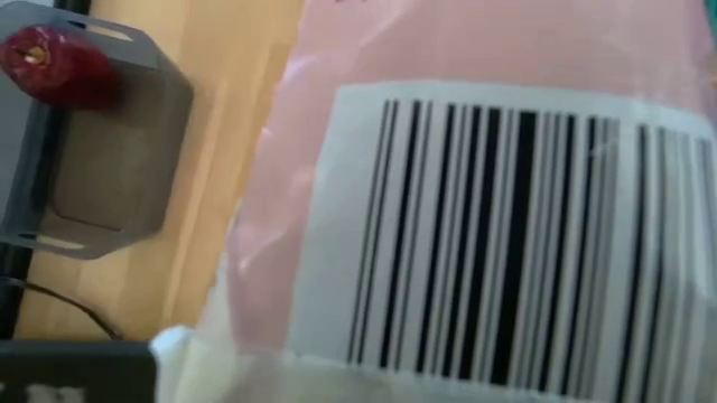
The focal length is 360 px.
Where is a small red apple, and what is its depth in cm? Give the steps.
Pixel: (56, 65)
Opposite edges: (53, 105), (68, 30)
Apparent size = √((68 - 53)² + (105 - 30)²) = 76 px
Actual size ≈ 6.6 cm
Distance from the camera = focal length · actual size / apparent size = 360 · 6.6 / 76 = 31.3 cm
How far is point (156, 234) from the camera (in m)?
0.383
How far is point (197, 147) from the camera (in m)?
0.384
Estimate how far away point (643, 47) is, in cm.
3.8
